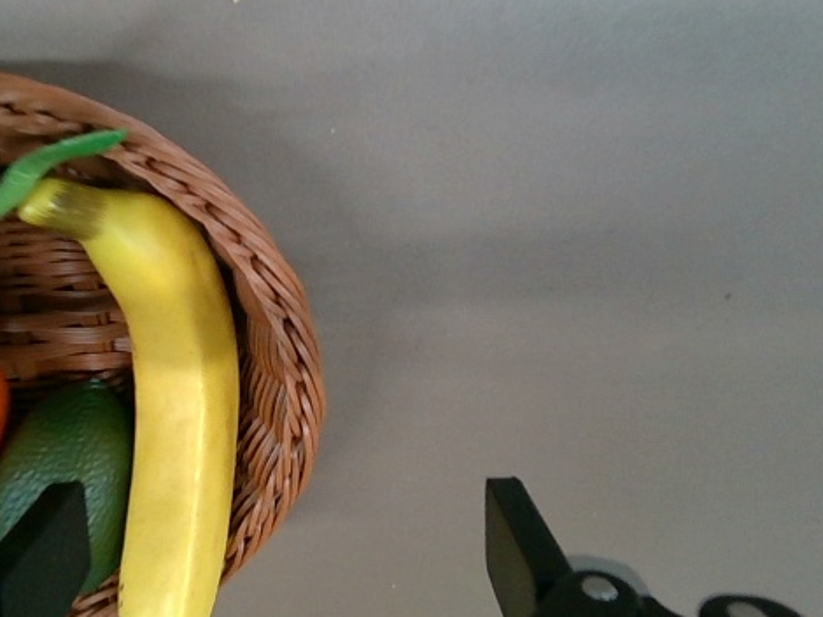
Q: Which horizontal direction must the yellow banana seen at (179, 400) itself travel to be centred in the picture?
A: Right.
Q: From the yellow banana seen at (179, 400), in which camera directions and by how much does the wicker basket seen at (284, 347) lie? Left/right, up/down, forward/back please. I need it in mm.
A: 40 mm to the right, 20 mm up, 4 mm back.
